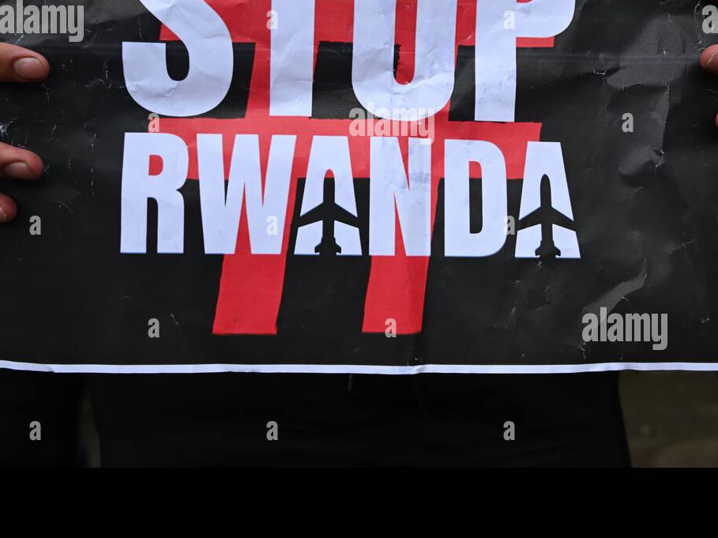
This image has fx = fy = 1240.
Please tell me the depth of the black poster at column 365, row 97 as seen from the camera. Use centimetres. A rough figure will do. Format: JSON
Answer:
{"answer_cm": 67}
